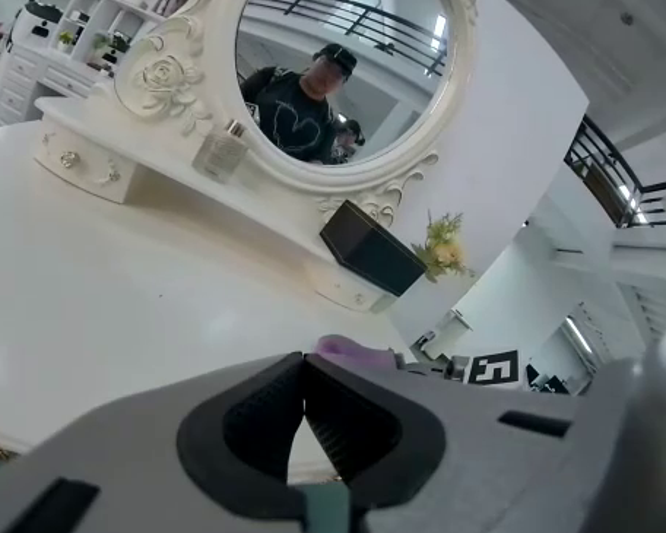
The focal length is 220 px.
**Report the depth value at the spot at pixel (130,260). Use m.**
Its depth is about 0.19 meters.

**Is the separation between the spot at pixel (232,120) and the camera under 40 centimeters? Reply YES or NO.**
YES

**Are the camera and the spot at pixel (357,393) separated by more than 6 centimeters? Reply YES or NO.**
YES

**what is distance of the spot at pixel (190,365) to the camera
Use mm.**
That's 171 millimeters.

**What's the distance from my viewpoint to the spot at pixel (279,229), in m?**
Roughly 0.34 meters from the viewpoint.

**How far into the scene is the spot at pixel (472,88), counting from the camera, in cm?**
I'd estimate 41 centimeters.

